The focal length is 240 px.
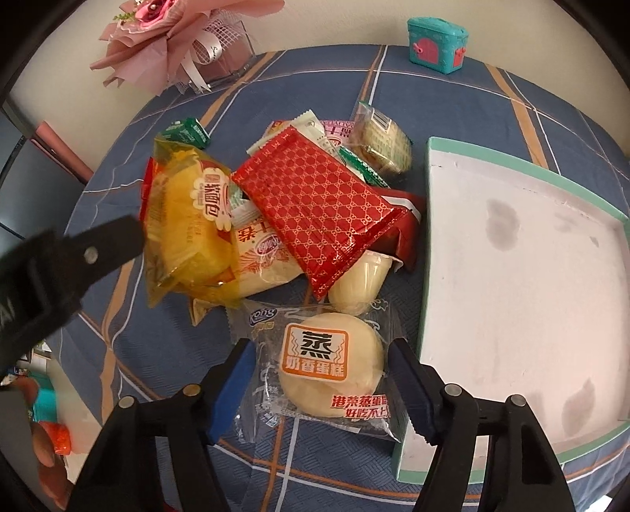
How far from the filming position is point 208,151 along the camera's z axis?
0.795 feet

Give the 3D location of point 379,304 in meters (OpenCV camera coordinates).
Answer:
(0.035, 0.016, 0.136)

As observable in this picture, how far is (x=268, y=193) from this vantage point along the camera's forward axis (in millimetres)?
143

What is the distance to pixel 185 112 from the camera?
1.017 feet

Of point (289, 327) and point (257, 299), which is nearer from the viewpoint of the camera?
point (289, 327)

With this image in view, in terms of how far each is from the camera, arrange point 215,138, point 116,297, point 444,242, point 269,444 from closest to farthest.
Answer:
point 269,444, point 444,242, point 116,297, point 215,138

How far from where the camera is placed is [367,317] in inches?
4.94

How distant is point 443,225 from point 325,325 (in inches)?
4.53

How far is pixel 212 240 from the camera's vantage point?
4.30 inches

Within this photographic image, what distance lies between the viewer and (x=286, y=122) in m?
0.183

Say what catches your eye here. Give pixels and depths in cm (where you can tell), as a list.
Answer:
- biscuit pack (382, 142): 15.3 cm
- yellow bread pack (185, 232): 10.6 cm
- red patterned pack (315, 205): 12.5 cm
- round jelly cup (362, 284): 13.4 cm
- clear-wrapped steamed cake (329, 364)
- teal toy chest (437, 39)

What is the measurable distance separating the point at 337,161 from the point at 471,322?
5.19 inches

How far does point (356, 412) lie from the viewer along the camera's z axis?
94 millimetres

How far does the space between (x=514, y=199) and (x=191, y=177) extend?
0.244 metres

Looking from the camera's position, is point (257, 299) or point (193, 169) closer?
point (193, 169)

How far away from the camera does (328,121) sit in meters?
0.176

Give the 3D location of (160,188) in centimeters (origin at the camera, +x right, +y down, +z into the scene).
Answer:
(-9.4, -5.3, 11.3)

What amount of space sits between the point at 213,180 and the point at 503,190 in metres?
0.225
